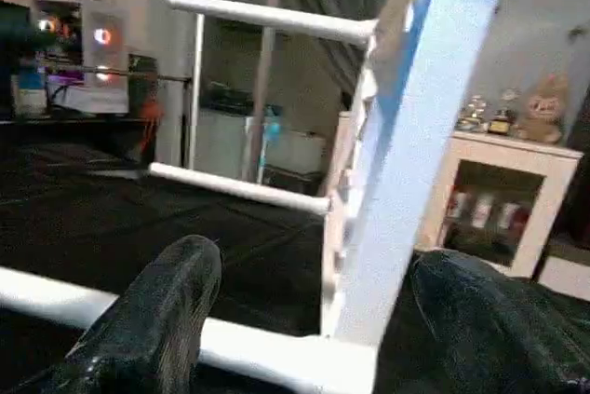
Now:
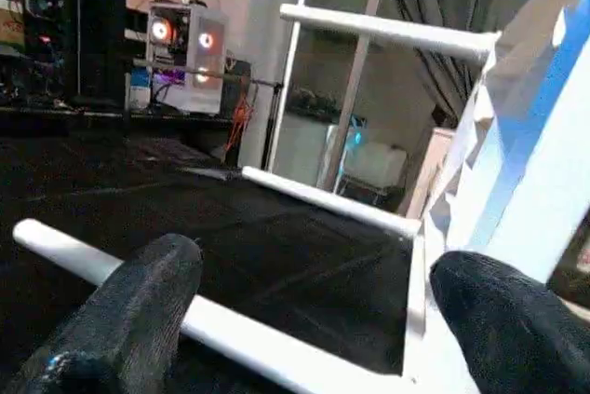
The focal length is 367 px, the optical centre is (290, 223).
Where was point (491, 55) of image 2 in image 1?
[371, 39]
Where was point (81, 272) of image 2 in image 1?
out of view
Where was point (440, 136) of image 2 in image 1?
[348, 119]
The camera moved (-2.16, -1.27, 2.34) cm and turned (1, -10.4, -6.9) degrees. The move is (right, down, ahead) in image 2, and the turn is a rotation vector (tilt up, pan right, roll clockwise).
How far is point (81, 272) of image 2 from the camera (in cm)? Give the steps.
In image 1: out of view, so can't triangulate
Depth ≈ 34.1 cm
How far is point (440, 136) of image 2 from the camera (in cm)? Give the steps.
In image 1: (348, 119)
Lens distortion: small
Without the rotation = (348, 119) rotated by (-1, 10.4, 6.9) degrees = (431, 133)
Disparity in x = 431 - 440 = -9 px, too small to triangulate
Depth ≈ 106.4 cm
